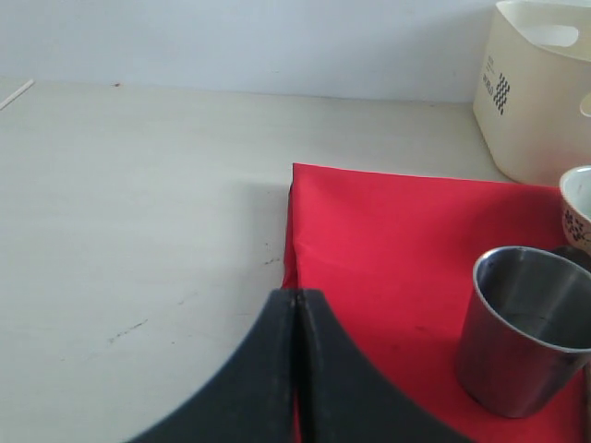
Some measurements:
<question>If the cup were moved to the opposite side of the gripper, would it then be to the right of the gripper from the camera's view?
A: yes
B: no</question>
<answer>B</answer>
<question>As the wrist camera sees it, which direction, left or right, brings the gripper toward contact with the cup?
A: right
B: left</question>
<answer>A</answer>
